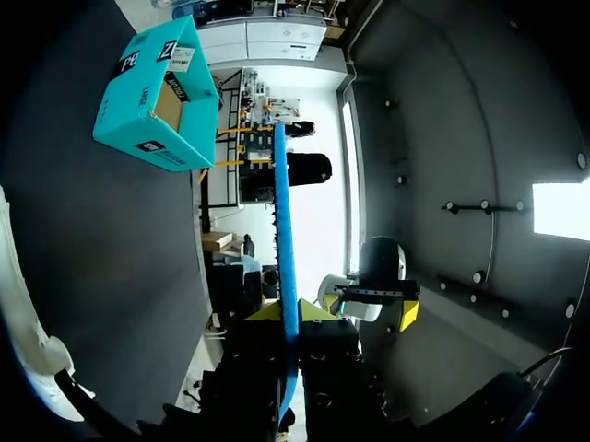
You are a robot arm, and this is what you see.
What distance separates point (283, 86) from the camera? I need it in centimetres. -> 302.5 cm
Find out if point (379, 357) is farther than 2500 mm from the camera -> yes
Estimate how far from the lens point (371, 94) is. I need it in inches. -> 112.4 in
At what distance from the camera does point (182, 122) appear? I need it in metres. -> 0.548 m
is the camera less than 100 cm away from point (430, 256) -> no
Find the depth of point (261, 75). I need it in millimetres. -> 2619 mm
